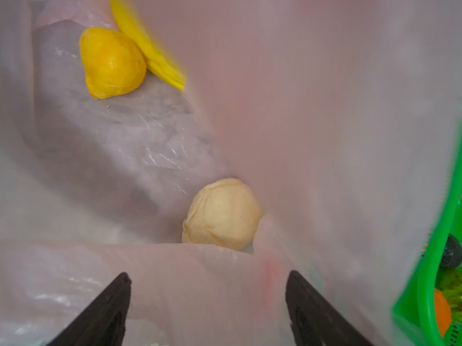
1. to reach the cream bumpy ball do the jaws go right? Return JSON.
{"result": true}
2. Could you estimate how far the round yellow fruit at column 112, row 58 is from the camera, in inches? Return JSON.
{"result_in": 6.7}
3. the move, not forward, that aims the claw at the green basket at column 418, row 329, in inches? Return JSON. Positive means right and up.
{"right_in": 9.0, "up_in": -5.9}
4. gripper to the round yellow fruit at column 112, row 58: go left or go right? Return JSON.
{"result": "left"}
